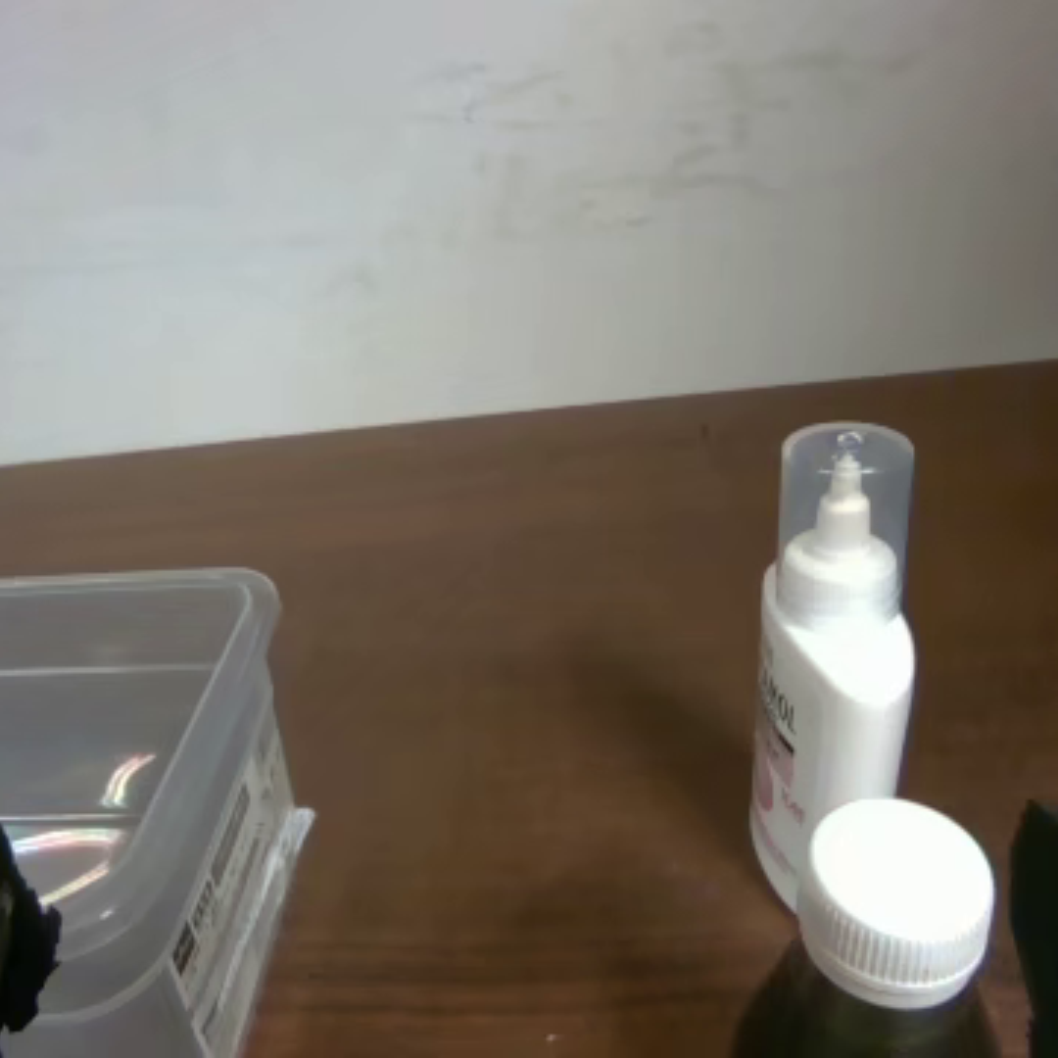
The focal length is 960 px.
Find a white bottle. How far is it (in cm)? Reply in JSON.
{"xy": [833, 633], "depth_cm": 22.8}
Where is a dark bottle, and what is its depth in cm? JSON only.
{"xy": [868, 994], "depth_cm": 15.4}
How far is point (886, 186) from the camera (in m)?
0.554
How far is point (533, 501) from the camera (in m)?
0.509
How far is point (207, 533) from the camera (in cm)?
51.6
